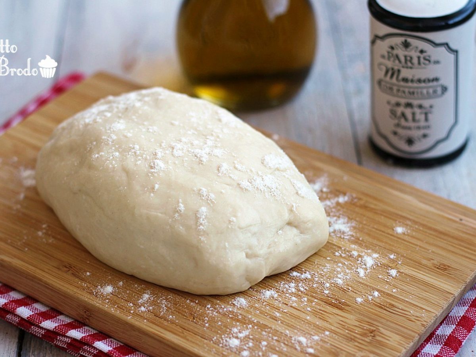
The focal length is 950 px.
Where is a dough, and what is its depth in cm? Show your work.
Position in the image: (179, 192)
Edges: (41, 150), (324, 240)
Span in the image = √((324 − 41)² + (240 − 150)²) = 297 px
True span ≈ 17.0 cm
Distance from the camera = focal length × true span ÷ span in the image = 950 × 17.0 ÷ 297 = 54.4 cm
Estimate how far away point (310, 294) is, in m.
0.539
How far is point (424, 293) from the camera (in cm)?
53.9
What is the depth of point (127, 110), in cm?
59.2
